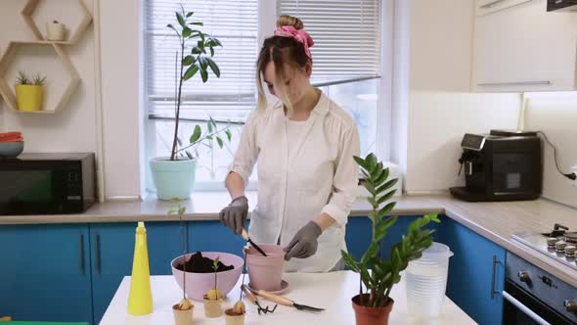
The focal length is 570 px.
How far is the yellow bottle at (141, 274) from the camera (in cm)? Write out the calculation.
Endpoints: (140, 221), (140, 315)
Real size ≈ 24.3 cm
Size in the image = 315 - 221 = 94 px
Depth = focal length × real size / size in the image = 570 × 24.3 / 94 = 147.4 cm
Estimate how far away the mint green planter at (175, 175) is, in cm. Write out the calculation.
Endpoints: (148, 163), (196, 163)
Real size ≈ 25.7 cm
Size in the image = 196 - 148 = 48 px
Depth = focal length × real size / size in the image = 570 × 25.7 / 48 = 305.2 cm
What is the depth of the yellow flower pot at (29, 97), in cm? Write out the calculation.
Endpoints: (15, 97), (44, 97)
Real size ≈ 14.6 cm
Size in the image = 44 - 15 = 29 px
Depth = focal length × real size / size in the image = 570 × 14.6 / 29 = 287.0 cm
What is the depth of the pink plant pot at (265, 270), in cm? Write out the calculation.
Endpoints: (266, 243), (266, 291)
Real size ≈ 13.2 cm
Size in the image = 291 - 243 = 48 px
Depth = focal length × real size / size in the image = 570 × 13.2 / 48 = 156.8 cm
